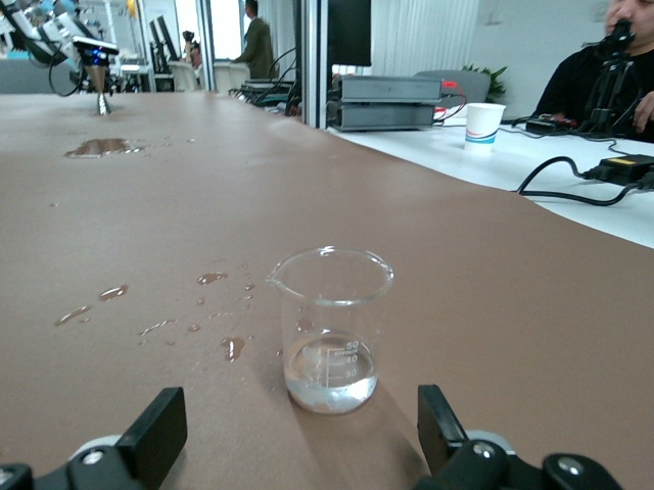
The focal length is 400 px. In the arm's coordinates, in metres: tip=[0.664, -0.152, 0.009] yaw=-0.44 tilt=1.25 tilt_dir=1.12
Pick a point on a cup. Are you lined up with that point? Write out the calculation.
Cup: at (332, 288)
Where the gripper would land, going straight down: (303, 423)
Gap right in the picture ~ 0.013 m
Gap up in the picture ~ 0.046 m
Picture right, in the arm's axes = (cos(yaw), sin(yaw)) = (cos(-0.44), sin(-0.44)) = (0.905, -0.426)
Picture up, in the arm's axes = (-sin(yaw), cos(yaw)) = (0.426, 0.905)
Move = gap right * picture right + gap up * picture up = 0.013 * (0.905, -0.426) + 0.046 * (0.426, 0.905) = (0.031, 0.036) m
Target = tip + move = (0.664, -0.152) + (0.031, 0.036) = (0.695, -0.116) m
Distance to move = sqrt(0.031**2 + 0.036**2) = 0.048 m
Lined up (within 0.02 m)? 0.048 >= 0.02, so no
